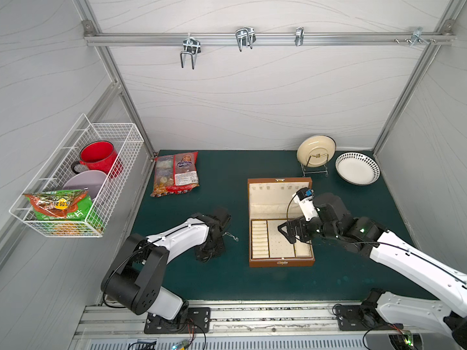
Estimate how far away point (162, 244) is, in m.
0.489
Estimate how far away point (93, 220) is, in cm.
56.7
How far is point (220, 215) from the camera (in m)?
0.747
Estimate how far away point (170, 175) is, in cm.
108.6
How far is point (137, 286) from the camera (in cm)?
44.1
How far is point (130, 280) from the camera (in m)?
0.446
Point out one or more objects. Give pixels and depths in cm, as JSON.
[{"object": "thin jewelry chain", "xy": [237, 239], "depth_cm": 93.0}, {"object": "cream plate on stand", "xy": [315, 151], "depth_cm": 103.0}, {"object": "wire plate stand", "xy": [325, 172], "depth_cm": 112.1}, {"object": "red candy bag", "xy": [175, 173], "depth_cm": 108.1}, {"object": "red enamel mug", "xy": [100, 155], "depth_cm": 66.6}, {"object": "green snack bag", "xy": [72, 205], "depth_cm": 54.2}]
